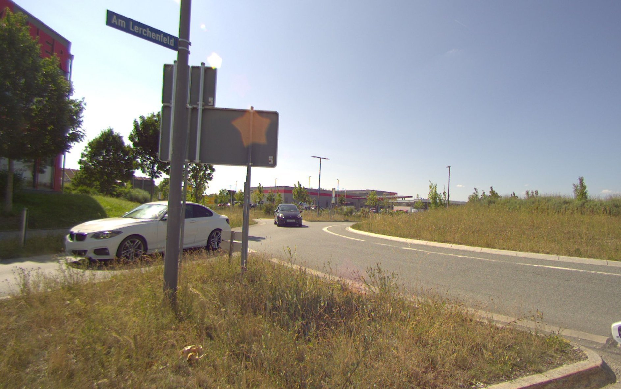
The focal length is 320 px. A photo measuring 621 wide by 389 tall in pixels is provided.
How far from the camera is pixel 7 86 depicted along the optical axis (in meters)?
12.9

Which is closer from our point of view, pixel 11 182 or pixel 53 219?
pixel 53 219

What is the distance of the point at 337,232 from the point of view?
1543 centimetres

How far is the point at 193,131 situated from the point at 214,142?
34 centimetres

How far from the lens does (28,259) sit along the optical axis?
754 centimetres

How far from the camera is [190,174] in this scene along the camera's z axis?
17094 millimetres

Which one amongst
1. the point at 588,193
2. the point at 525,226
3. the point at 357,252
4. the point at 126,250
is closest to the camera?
the point at 126,250

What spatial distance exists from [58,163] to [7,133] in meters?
13.5

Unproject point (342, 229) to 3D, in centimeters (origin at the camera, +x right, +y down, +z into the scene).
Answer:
(166, 176, 1683)

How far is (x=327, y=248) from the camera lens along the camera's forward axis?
9.76 meters

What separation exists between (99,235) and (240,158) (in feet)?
14.8

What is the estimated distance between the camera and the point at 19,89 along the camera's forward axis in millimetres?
12948

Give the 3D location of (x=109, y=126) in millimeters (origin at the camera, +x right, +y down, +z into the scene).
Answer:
(-26362, -8533, 42767)

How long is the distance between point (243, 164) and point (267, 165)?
43 centimetres

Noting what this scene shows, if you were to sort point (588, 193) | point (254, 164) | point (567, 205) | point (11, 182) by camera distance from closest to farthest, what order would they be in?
point (254, 164), point (567, 205), point (11, 182), point (588, 193)

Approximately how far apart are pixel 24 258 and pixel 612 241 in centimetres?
1690

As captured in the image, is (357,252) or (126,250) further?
(357,252)

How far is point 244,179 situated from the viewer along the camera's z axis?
5161mm

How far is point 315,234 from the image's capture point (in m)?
13.8

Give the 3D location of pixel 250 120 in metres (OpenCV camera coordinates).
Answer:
(-0.99, -1.15, 5.31)

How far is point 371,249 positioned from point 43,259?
27.5 feet

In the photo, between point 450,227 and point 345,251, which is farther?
point 450,227

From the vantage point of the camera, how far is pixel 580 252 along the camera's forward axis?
9145 millimetres
